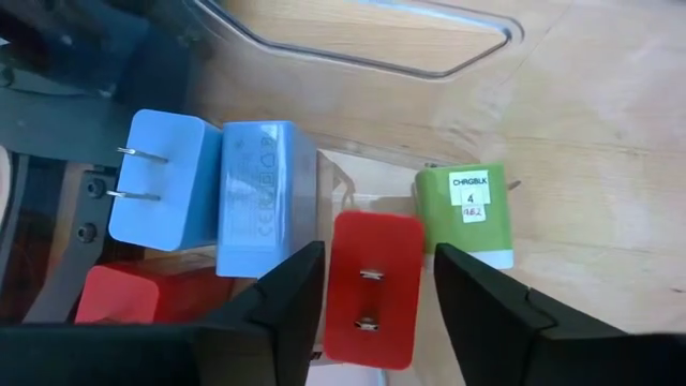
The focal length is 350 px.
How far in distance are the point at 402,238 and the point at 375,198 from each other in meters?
0.060

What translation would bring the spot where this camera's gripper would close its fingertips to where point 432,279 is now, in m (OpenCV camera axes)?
(0.029, 0.018, 0.046)

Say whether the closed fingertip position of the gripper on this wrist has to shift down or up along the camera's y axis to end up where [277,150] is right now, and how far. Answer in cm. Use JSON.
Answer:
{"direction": "up", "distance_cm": 3.5}

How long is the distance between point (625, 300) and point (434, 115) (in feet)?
0.381

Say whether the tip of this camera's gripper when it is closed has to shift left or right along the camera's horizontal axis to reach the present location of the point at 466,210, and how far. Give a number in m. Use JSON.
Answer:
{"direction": "right", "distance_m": 0.033}

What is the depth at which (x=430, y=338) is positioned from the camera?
0.509 ft

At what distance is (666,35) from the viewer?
154mm

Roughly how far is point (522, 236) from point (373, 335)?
3.57 inches

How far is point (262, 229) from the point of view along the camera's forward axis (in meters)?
0.121

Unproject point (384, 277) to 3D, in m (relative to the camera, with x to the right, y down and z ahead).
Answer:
(0.012, 0.024, 0.106)

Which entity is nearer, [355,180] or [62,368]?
[62,368]

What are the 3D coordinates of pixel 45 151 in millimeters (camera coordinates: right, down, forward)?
(-141, -21, 161)

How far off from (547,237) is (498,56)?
0.284 feet

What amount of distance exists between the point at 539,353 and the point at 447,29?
153 mm

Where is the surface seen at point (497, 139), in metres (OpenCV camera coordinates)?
(0.070, -0.026, 0.160)

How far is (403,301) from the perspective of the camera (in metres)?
0.104

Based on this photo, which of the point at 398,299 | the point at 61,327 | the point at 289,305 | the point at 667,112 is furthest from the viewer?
the point at 667,112

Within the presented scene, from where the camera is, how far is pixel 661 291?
14.7 cm

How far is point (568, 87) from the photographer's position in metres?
0.157

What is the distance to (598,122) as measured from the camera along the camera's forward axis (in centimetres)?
15.5

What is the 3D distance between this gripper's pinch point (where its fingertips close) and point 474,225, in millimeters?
39

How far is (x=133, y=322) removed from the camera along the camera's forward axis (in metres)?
0.113

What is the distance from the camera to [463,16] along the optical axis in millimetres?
165

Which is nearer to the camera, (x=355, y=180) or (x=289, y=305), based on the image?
(x=289, y=305)

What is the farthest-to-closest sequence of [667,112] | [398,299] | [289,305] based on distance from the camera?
[667,112]
[398,299]
[289,305]

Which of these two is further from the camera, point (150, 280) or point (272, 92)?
point (272, 92)
